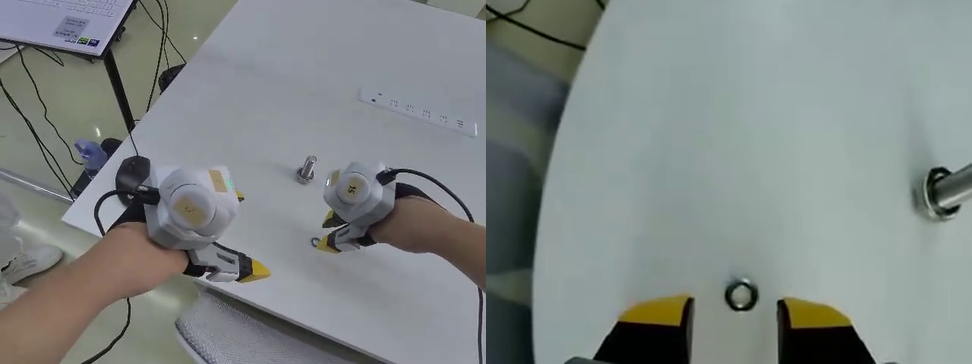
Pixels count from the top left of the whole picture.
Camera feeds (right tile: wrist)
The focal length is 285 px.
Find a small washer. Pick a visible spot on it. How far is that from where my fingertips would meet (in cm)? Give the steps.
Where the fingertips would meet: at (731, 307), depth ≈ 12.5 cm
Small washer: at (741, 293), depth ≈ 14.8 cm
Forward = object depth − fingertip depth = 14.8 − 12.5 = 2.3 cm
Right of the fingertips ≈ 0.6 cm
Down from the fingertips ≈ 0.2 cm
Straight-line distance = √(forward² + right² + down²) = √(2.3² + 0.6² + 0.2²) = 2.4 cm
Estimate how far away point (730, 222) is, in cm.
16.0
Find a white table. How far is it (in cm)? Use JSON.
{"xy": [821, 51], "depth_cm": 19.5}
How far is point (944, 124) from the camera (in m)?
0.172
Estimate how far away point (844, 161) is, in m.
0.168
